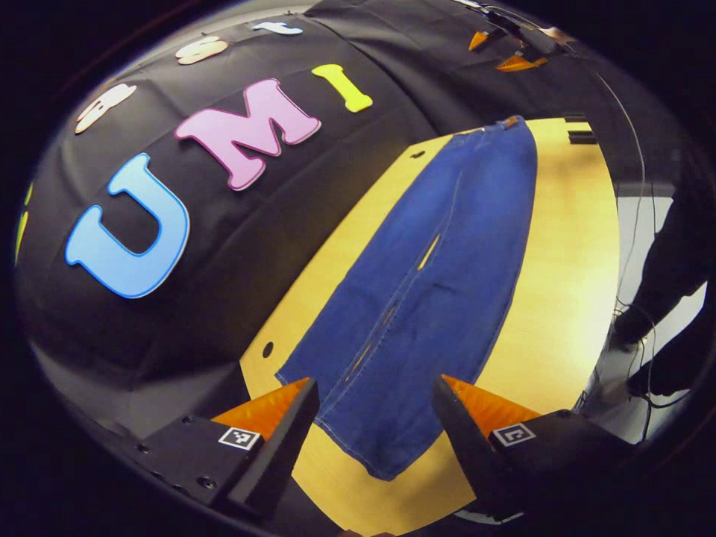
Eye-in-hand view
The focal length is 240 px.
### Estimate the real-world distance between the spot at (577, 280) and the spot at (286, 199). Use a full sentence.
From the spot at (577, 280) to the spot at (286, 199) it is 66.7 cm.

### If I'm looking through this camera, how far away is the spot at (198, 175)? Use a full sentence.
The distance between the lens and the spot at (198, 175) is 44.3 cm.

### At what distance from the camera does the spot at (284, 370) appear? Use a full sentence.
Looking through the camera, the spot at (284, 370) is about 47.5 cm away.

